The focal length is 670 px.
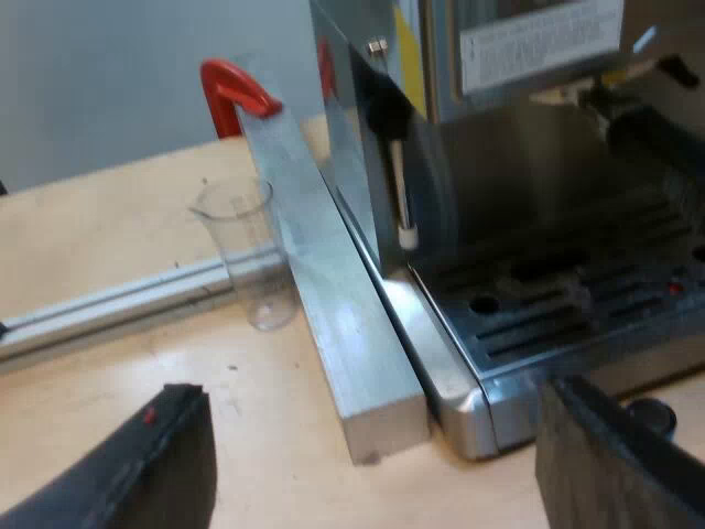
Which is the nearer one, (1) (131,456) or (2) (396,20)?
(1) (131,456)

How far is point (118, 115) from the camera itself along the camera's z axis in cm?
107.0

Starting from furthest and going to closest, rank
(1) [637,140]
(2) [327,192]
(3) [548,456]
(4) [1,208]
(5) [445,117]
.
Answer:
(4) [1,208] > (2) [327,192] > (1) [637,140] > (5) [445,117] > (3) [548,456]

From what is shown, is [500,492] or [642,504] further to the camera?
[500,492]

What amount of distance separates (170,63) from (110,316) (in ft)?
2.141

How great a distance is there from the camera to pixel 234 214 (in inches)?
19.27

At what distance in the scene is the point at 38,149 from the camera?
1066mm

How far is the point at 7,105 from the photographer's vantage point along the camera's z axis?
40.38 inches

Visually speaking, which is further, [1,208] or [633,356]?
[1,208]

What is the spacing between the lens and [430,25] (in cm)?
25.0

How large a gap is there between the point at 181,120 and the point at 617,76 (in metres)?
0.914

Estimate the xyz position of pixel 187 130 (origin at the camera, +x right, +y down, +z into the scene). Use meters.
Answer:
(-0.284, -0.247, 1.100)

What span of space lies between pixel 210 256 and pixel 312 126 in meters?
0.220

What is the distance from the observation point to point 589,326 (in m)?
0.402

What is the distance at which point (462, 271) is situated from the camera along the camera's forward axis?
45.3 cm

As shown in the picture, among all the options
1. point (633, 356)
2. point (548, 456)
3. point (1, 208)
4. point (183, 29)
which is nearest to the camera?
point (548, 456)

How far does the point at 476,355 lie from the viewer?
39.6cm

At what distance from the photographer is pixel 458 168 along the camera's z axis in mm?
427

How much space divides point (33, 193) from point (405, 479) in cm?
53.7

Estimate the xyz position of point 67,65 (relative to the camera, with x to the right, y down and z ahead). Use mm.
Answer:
(-442, -325, 1015)

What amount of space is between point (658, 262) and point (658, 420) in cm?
13.8

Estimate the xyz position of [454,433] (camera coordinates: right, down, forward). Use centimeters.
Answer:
(5.5, 8.9, 39.2)

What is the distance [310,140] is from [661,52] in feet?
1.532
